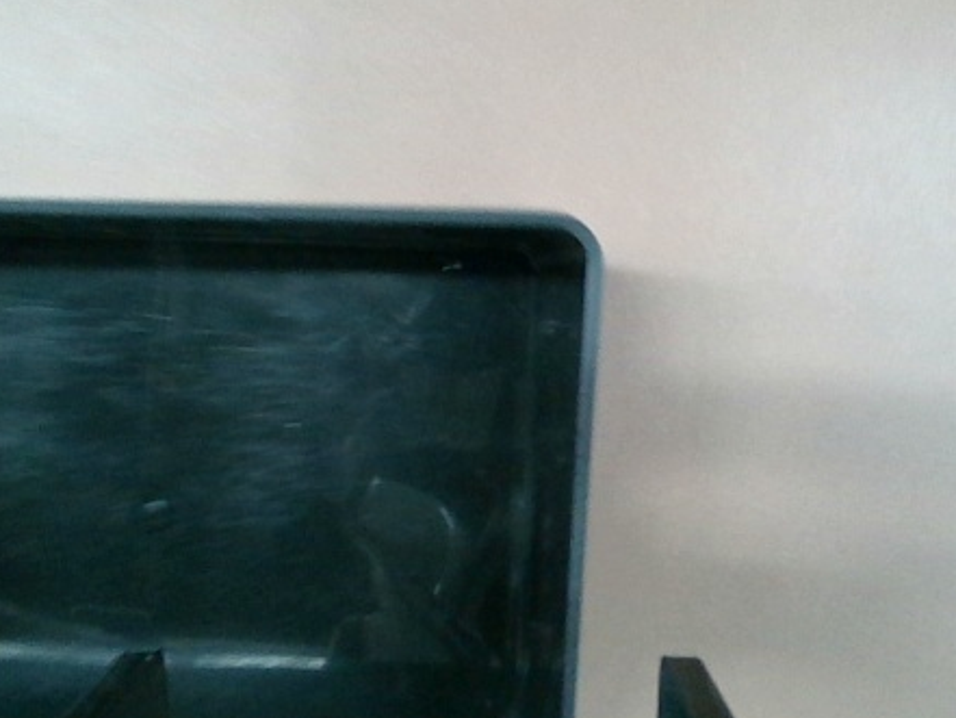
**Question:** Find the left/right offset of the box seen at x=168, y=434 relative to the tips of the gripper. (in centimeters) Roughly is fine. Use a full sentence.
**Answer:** The off-center distance of the box seen at x=168, y=434 from the gripper centerline is 11 centimeters to the left.

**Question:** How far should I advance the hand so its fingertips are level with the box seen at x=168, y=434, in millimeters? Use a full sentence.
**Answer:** Moving straight along its axis, the tool tip reaches the level of the box seen at x=168, y=434 after 161 millimeters.

